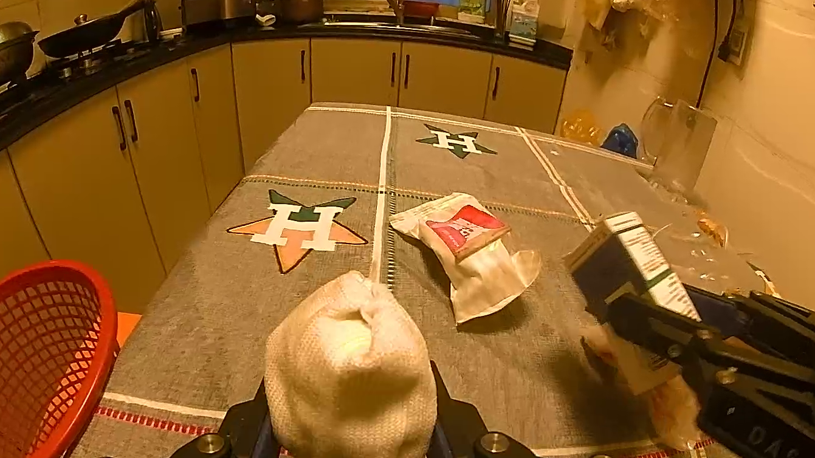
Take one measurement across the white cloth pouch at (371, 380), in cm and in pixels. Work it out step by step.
Physical size ~ 4.1 cm
Edges: (266, 402), (431, 368)
Size in the image = sqrt((431 - 266)**2 + (402 - 368)**2) = 168 px
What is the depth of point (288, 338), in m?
0.089
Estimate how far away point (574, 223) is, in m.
0.316
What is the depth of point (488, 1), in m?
1.487
